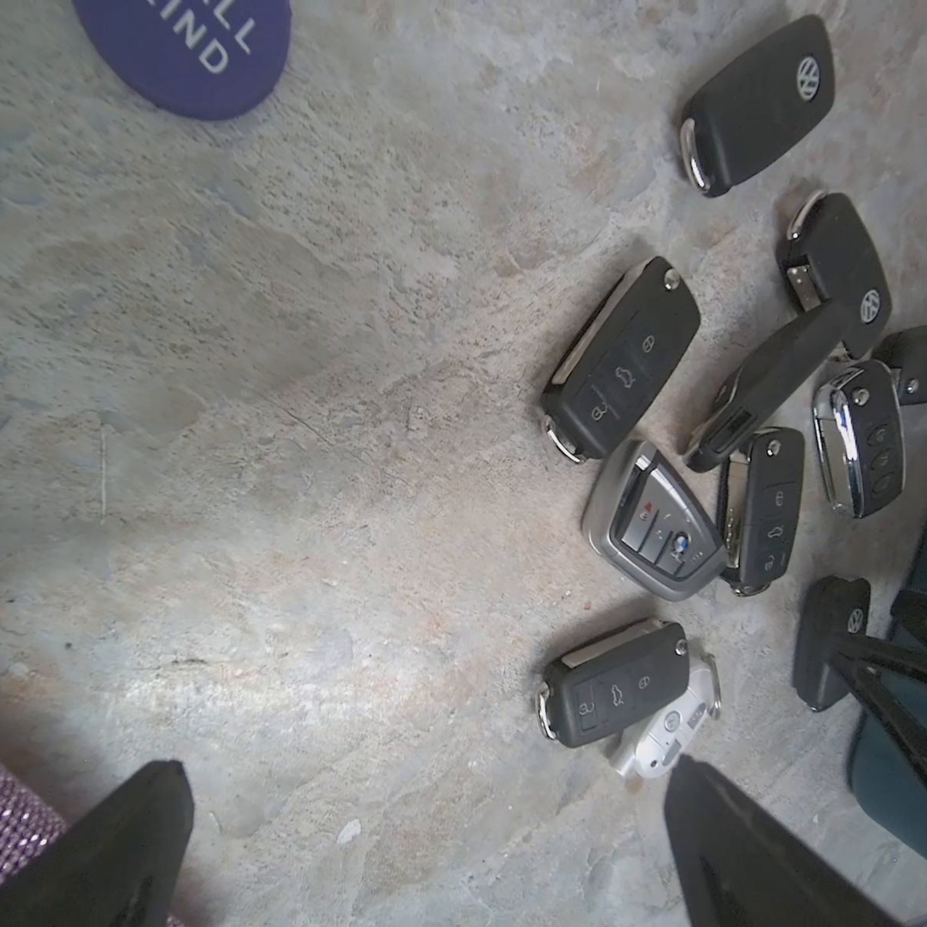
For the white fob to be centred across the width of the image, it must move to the left.
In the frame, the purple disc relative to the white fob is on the left.
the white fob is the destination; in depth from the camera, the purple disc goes farther
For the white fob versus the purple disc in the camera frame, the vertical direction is down.
